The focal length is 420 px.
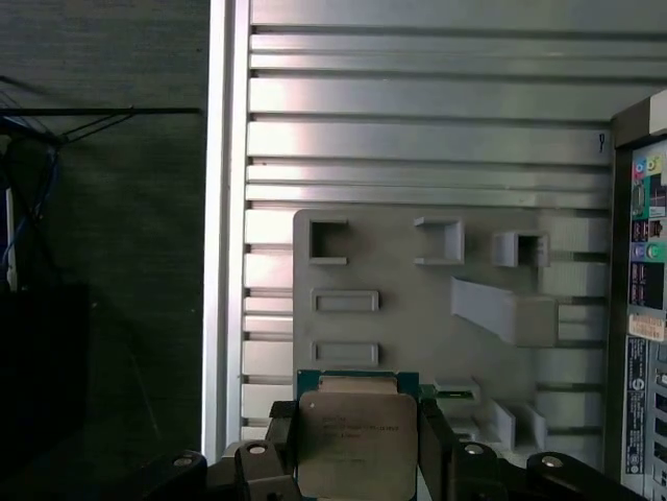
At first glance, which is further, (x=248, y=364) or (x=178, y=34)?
(x=178, y=34)

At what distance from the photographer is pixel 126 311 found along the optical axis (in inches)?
47.90

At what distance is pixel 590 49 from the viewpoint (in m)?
0.367

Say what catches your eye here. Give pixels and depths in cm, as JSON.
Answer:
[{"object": "cpu", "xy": [354, 443], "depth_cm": 14.9}, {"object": "grey fixture", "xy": [417, 312], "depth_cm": 36.6}]

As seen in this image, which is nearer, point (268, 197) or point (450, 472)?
point (450, 472)

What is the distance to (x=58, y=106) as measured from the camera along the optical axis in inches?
48.78

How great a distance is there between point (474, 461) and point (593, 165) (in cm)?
35.7

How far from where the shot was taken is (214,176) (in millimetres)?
374

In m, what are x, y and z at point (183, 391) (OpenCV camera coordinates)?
(-0.435, 0.404, 1.215)

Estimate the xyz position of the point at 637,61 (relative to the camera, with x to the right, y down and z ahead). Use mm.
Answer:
(274, -173, 366)

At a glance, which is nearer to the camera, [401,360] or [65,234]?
[401,360]

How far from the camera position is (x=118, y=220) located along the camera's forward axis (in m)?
1.222

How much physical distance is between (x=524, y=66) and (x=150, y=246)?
3.656ft

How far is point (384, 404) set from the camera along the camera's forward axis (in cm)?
14.9

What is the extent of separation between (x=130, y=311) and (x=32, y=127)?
0.545 metres

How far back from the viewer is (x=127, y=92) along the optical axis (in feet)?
4.048

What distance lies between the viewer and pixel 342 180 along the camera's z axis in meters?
0.374

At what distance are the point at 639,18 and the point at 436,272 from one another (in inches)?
11.43
